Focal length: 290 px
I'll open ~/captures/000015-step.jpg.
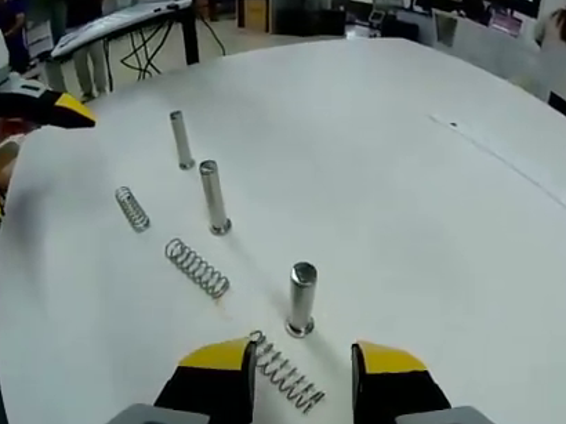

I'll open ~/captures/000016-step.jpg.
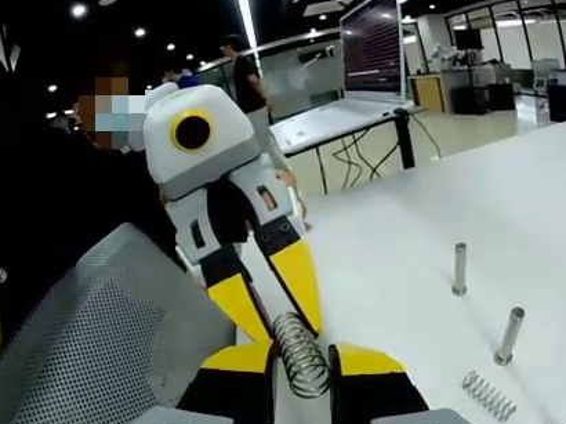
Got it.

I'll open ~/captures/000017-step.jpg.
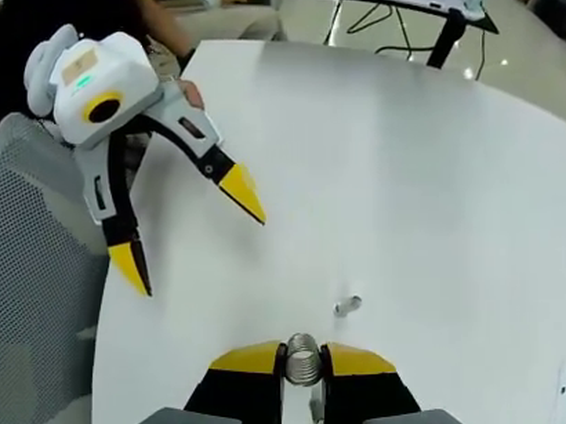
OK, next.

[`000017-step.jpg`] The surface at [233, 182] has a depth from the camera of 218 millimeters.
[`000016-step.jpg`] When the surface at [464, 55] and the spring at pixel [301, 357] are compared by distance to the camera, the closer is the spring at pixel [301, 357].
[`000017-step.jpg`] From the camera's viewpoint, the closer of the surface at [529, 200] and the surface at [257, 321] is the surface at [257, 321].
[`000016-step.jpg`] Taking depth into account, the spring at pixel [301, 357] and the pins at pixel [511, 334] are 169 millimeters apart.
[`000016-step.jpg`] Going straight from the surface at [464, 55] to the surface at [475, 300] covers 5172 millimeters.
